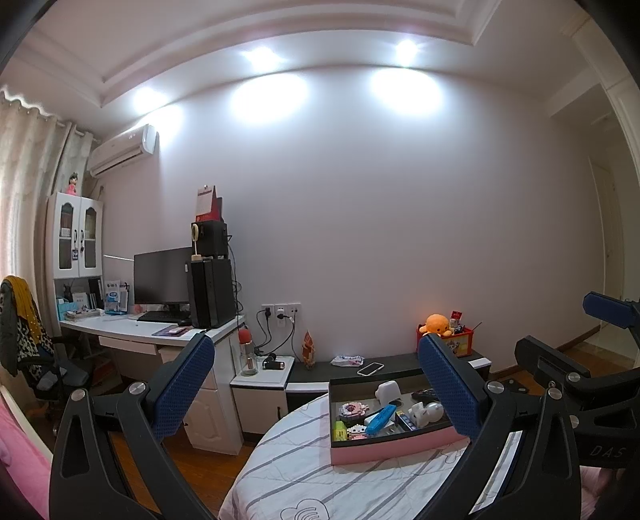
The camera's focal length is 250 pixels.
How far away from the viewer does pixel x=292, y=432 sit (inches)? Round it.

16 inches

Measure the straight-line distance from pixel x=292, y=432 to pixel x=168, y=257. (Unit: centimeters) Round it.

139 centimeters

